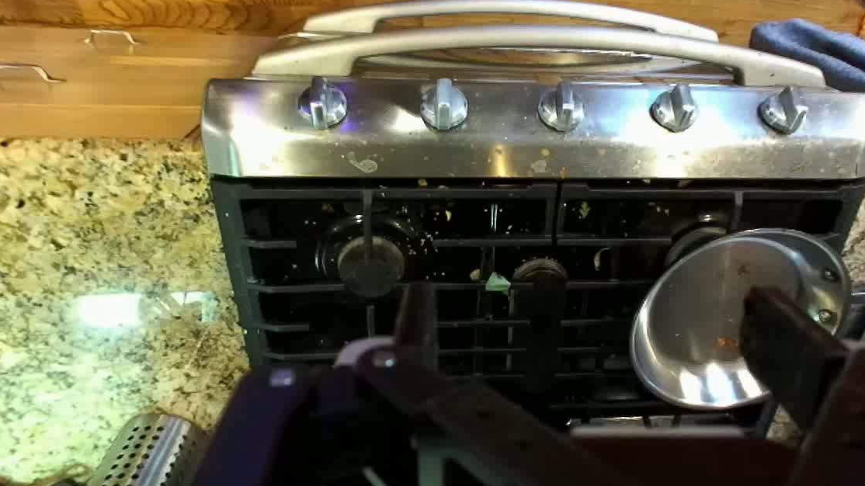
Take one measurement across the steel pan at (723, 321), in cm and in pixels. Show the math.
Actual size ≈ 27.0 cm
Edge pixels: (652, 391), (817, 241)
Size in the image = √((817 - 652)² + (391 - 241)²) = 223 px
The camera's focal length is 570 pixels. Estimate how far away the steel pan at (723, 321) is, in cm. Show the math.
Depth = focal length · actual size / size in the image = 570 · 27.0 / 223 = 69.0 cm
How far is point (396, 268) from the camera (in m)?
0.700
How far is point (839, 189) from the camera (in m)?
0.676
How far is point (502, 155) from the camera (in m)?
0.621
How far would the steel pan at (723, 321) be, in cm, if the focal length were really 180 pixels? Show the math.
Depth = focal length · actual size / size in the image = 180 · 27.0 / 223 = 21.8 cm
